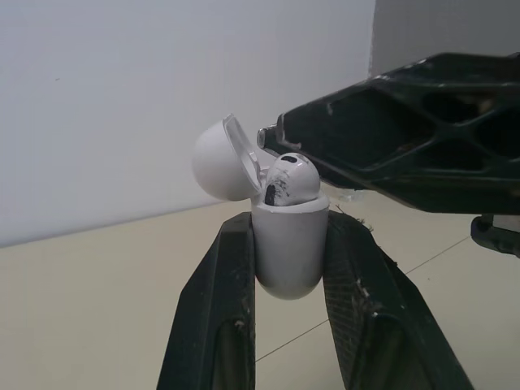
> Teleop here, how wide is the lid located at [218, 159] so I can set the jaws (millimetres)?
It measures about 16 mm.
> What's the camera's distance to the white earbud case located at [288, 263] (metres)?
Roughly 0.079 m from the viewpoint.
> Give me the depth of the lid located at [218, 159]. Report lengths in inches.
About 2.9 in.
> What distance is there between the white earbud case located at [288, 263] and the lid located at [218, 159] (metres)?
0.031 m or so.
